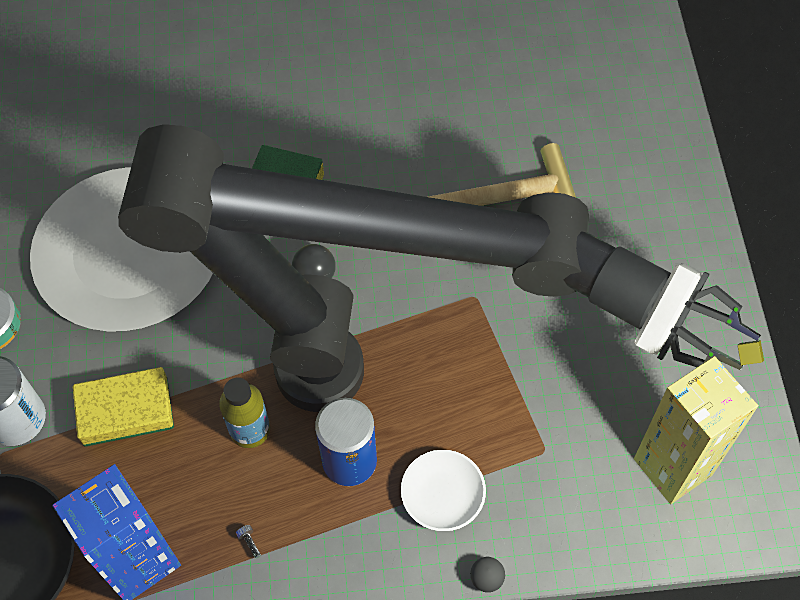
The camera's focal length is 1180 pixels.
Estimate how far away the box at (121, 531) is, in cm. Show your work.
Real size ≈ 7.3 cm
Edges: (85, 556), (148, 514)
Size in pixels = sqrt((148 - 85)^2 + (556 - 514)^2) = 76 px
Depth = focal length * real size / size in pixels = 1180 * 7.3 / 76 = 113.3 cm
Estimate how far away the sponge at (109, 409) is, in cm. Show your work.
Real size ≈ 11.5 cm
Edges: (75, 416), (169, 397)
Size in pixels = sqrt((169 - 75)^2 + (416 - 397)^2) = 96 px
Depth = focal length * real size / size in pixels = 1180 * 11.5 / 96 = 141.4 cm
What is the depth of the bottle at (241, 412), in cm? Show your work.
Real size ≈ 4.8 cm
Edges: (224, 419), (264, 405)
Size in pixels = sqrt((264 - 224)^2 + (419 - 405)^2) = 42 px
Depth = focal length * real size / size in pixels = 1180 * 4.8 / 42 = 134.9 cm
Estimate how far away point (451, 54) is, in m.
1.720
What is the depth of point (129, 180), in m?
1.117
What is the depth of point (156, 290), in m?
1.536
